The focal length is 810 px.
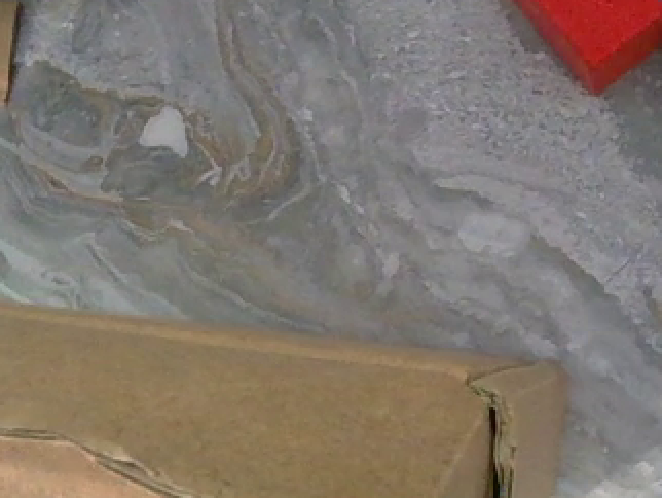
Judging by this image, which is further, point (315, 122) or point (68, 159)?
point (68, 159)

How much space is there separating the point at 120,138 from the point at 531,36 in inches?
6.40

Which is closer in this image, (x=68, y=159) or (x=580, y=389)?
(x=580, y=389)

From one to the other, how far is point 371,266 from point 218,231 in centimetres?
6.1

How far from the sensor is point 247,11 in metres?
0.316

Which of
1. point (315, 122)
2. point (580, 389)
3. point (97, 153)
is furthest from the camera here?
point (97, 153)

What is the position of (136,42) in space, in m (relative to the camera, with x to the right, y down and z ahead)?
(-0.076, -0.081, 0.331)

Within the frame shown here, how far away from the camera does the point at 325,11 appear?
0.306 m

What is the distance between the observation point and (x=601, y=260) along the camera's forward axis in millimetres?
261

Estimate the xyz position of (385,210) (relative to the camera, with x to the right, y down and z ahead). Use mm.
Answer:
(20, -13, 288)

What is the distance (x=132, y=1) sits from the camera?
334 mm

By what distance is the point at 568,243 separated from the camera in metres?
0.265

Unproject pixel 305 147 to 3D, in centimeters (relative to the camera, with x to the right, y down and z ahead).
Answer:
(-0.9, -3.7, 30.1)

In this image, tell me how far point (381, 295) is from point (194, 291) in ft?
0.238

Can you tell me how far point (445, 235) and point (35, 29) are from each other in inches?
7.60

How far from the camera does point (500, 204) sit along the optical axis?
0.274 meters

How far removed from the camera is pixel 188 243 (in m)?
0.312

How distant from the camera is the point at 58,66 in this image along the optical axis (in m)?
0.341

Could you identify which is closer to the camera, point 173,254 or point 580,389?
point 580,389

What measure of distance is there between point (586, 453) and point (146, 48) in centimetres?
22.6

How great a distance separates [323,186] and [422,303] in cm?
5.7

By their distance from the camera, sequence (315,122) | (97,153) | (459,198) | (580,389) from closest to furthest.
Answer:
1. (580,389)
2. (459,198)
3. (315,122)
4. (97,153)

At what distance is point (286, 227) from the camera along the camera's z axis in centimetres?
29.9
